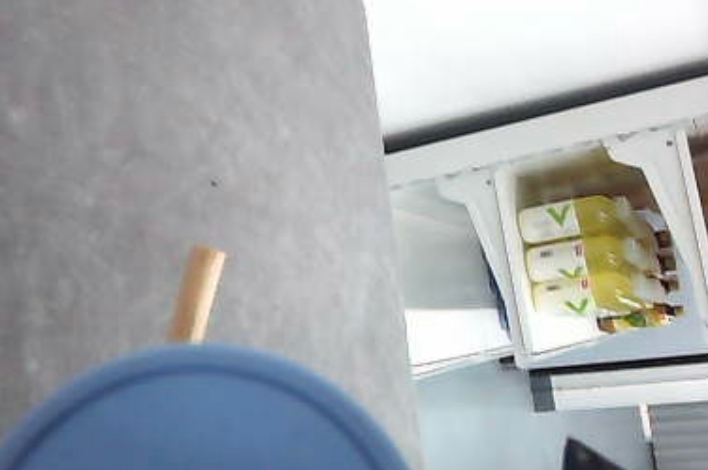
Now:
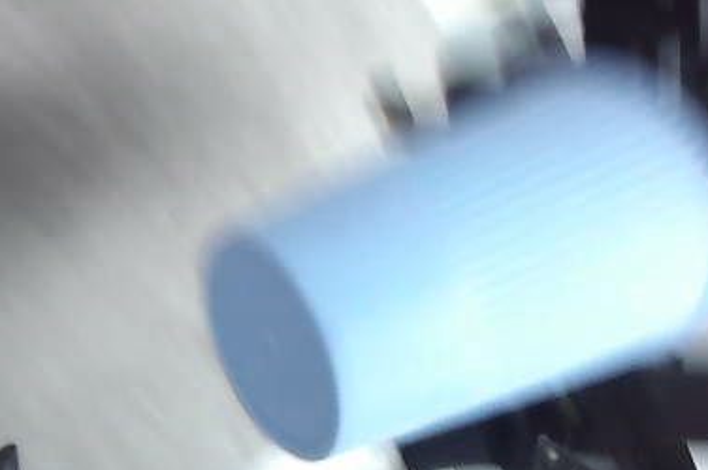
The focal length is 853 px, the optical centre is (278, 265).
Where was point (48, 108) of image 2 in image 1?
out of view
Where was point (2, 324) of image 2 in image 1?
out of view
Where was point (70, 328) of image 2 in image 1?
out of view
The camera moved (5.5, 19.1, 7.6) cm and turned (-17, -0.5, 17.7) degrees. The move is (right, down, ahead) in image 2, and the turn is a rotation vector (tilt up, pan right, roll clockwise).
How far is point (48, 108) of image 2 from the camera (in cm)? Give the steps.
Match in image 1: out of view, so can't triangulate
Depth by eye ≈ 36.9 cm
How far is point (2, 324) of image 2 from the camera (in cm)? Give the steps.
Match in image 1: out of view, so can't triangulate
Depth by eye ≈ 31.6 cm
